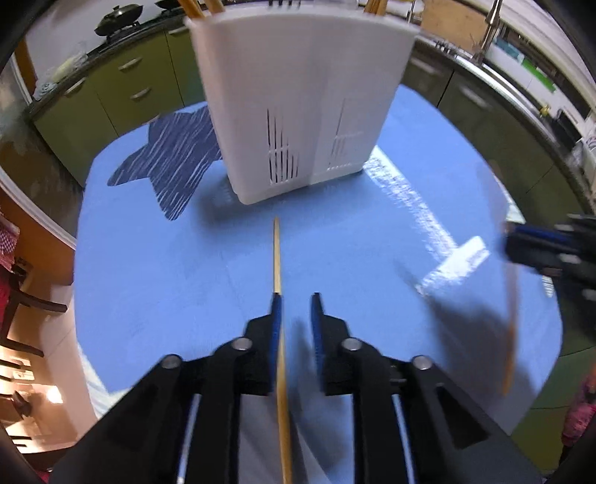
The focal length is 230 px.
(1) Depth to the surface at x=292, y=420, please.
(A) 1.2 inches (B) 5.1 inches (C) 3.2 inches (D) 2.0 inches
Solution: B
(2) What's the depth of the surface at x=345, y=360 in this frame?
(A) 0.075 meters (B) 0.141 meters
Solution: A
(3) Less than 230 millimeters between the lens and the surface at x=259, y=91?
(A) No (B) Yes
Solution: B
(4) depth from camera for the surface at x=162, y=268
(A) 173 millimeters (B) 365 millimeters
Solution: A
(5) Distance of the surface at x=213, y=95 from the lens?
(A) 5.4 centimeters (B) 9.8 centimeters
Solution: B
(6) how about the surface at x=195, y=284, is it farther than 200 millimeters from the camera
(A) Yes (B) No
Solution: B
